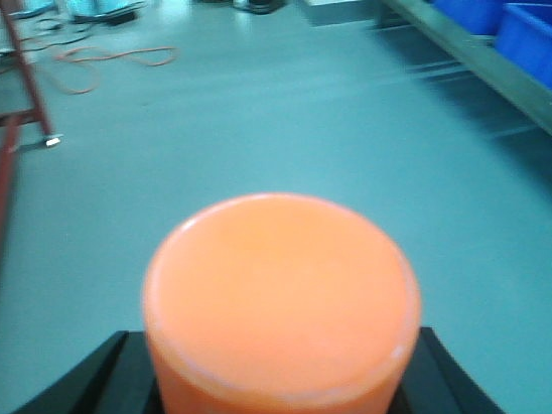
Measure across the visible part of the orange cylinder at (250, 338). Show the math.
True size ≈ 4.9 cm
Opposite edges: (147, 338), (416, 338)
Size in pixels = 416 - 147 = 269 px
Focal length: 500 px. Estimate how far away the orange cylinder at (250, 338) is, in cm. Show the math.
Depth = focal length × true size / size in pixels = 500 × 4.9 / 269 = 9.1 cm
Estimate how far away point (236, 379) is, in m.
0.085
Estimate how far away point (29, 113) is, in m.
1.890
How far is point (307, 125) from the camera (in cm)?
201.9
